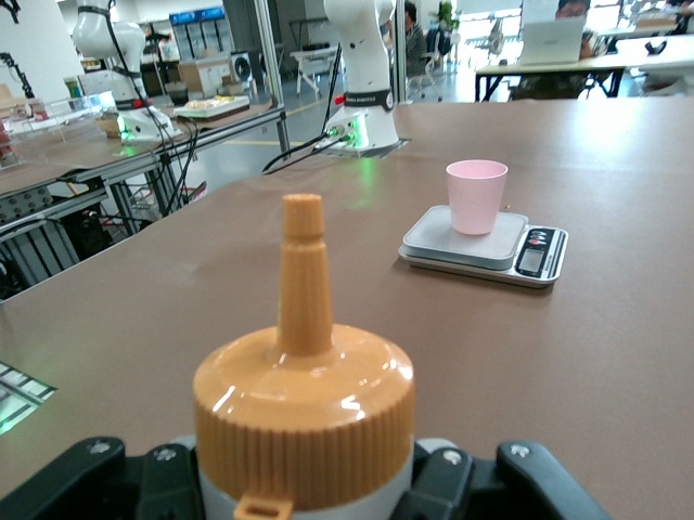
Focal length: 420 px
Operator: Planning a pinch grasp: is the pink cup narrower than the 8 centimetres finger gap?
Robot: yep
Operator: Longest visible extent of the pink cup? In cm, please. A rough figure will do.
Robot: 10 centimetres
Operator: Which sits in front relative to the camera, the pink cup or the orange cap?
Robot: the orange cap
